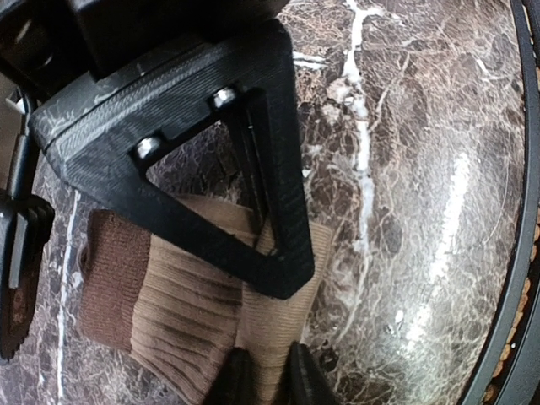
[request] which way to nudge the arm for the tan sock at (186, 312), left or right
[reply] Pretty sure it's left.
